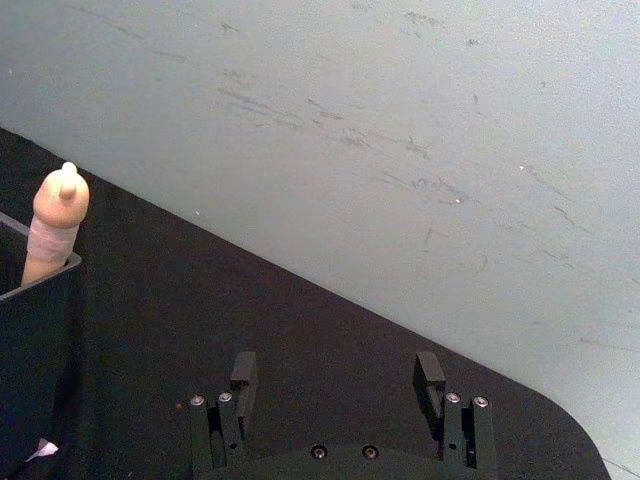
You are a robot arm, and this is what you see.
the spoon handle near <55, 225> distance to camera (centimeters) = 14.6
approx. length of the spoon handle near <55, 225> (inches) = 1.8
